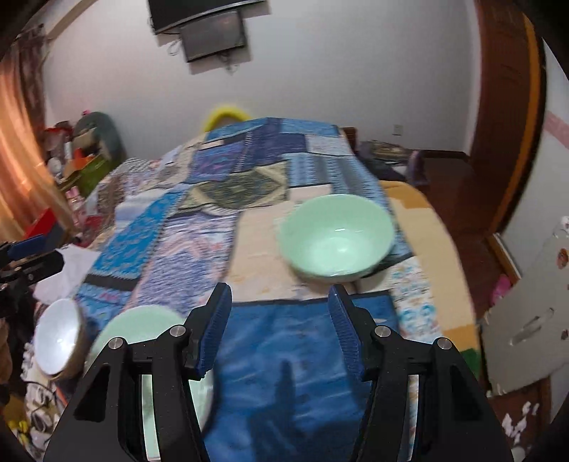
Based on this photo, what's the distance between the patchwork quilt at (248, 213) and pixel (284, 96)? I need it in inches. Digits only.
49.3

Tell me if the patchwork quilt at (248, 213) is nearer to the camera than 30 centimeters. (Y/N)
N

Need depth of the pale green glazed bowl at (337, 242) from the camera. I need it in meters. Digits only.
0.306

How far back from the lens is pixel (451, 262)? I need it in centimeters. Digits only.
20.9

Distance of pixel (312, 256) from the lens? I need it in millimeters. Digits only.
298

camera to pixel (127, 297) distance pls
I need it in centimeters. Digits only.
29.0

